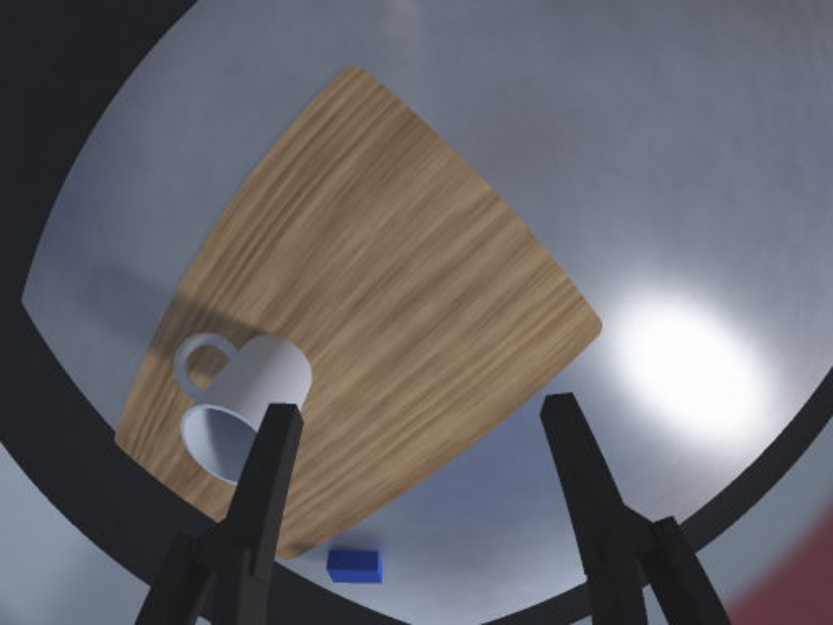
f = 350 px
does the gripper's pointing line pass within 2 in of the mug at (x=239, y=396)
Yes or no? no
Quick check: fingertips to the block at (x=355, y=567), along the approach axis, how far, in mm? roughly 53 mm
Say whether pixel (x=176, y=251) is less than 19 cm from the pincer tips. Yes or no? no
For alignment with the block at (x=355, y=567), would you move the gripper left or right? left
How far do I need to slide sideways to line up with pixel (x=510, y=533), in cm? 12.9 cm to the right
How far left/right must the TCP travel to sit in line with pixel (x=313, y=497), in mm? 123 mm to the left
